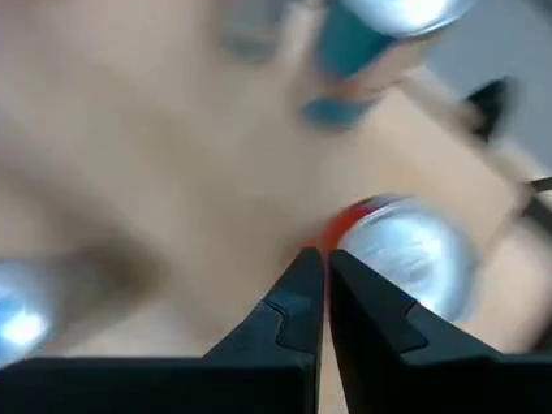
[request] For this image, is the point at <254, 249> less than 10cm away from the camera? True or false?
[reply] false
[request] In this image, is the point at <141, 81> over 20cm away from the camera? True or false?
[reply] true
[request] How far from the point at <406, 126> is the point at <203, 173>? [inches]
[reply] 5.6in
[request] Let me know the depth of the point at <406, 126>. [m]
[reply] 0.292m
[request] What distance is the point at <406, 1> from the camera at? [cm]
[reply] 15.6cm
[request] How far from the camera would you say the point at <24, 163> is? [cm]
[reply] 30.8cm
